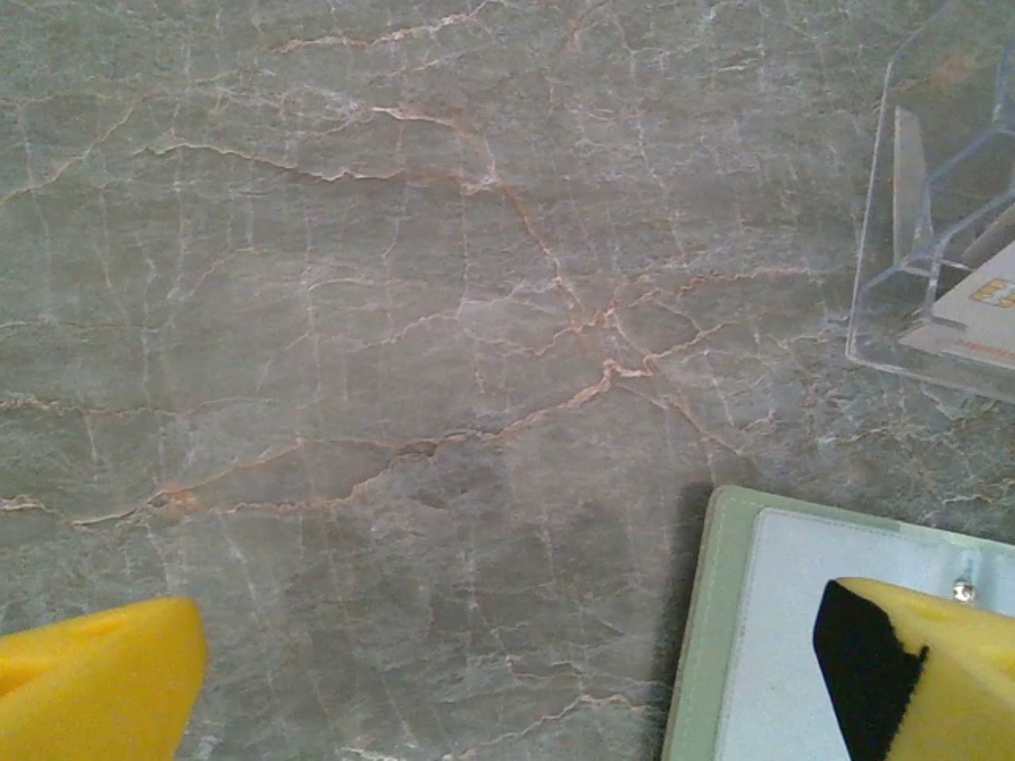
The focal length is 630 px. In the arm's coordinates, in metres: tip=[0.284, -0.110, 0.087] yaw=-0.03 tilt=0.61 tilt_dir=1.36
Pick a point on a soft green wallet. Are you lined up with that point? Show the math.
Soft green wallet: pixel (752, 701)
Spot straight below the gripper: (476, 551)
Error right in the image ~ 0.075 m
Error up in the image ~ -0.042 m
Image right, in the arm's axes = (cos(yaw), sin(yaw)) = (cos(-0.03), sin(-0.03)) = (1.000, -0.030)
Image up, in the arm's axes = (-sin(yaw), cos(yaw)) = (0.030, 1.000)
Move = error right * image right + error up * image up = 0.075 * (1.000, -0.030) + (-0.042) * (0.030, 1.000) = (0.074, -0.044) m
Target = tip + move = (0.284, -0.110) + (0.074, -0.044) = (0.358, -0.154) m
Distance to move = sqrt(0.074**2 + (-0.044)**2) = 0.086 m
Lined up (within 0.02 m)? 0.086 >= 0.02, so no
